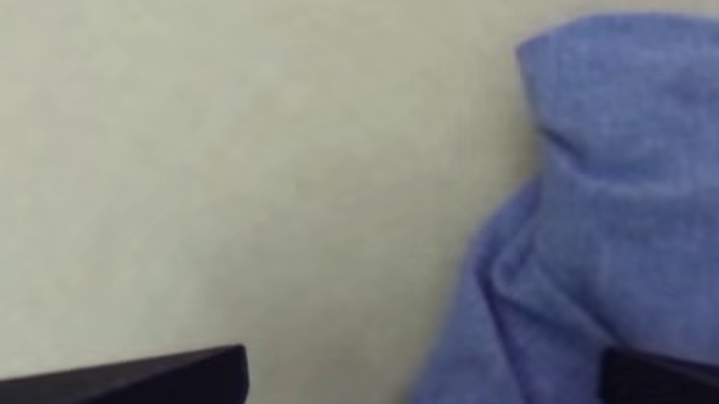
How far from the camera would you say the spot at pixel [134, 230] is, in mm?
Around 155 millimeters.

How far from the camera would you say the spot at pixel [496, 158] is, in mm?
Around 155 millimeters.

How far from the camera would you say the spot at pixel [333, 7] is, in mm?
Around 168 millimeters.

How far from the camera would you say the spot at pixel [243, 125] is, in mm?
Around 160 millimeters.

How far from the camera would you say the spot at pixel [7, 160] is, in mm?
Around 162 millimeters.

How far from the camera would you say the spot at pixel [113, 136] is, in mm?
Around 161 millimeters.

